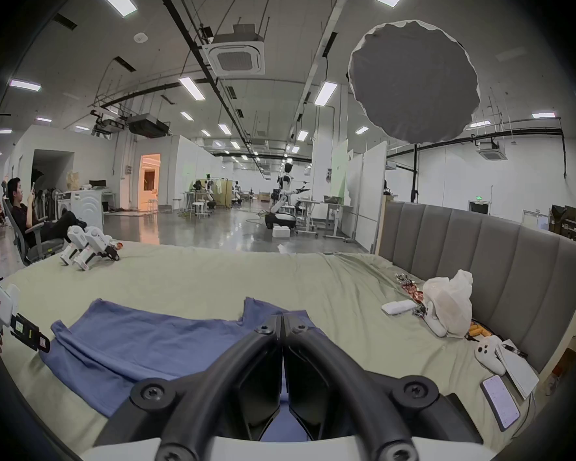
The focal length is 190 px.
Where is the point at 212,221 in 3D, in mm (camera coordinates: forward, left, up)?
(4712, 2018, 262)

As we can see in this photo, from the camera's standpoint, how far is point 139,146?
5.276 metres

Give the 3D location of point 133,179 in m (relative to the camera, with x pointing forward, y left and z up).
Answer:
(5.378, 5.951, 2.035)

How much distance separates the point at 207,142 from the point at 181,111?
72.03 inches

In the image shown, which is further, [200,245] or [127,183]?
[127,183]

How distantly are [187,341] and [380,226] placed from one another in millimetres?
1111

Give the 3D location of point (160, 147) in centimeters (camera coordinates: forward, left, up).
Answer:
(550.2, 481.0, 319.2)

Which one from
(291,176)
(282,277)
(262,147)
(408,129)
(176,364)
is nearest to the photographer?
(176,364)

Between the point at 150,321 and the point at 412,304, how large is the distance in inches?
30.55

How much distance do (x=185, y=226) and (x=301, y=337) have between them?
4.510 meters

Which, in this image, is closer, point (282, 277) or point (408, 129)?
point (282, 277)

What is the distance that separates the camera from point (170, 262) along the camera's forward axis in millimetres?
711

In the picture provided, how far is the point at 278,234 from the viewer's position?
3454 mm

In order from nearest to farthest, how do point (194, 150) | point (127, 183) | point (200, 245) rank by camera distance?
point (200, 245), point (127, 183), point (194, 150)

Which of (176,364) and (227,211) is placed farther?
(227,211)

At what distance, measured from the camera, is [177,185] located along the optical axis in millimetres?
5910

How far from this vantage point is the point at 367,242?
280.9 cm

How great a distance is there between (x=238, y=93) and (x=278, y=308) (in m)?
7.574

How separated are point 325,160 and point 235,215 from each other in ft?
11.037

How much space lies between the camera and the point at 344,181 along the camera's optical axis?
142.50 inches

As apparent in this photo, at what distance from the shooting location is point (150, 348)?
26.1cm

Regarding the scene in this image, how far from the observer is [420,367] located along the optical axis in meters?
0.263

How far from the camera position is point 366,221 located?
115.14 inches
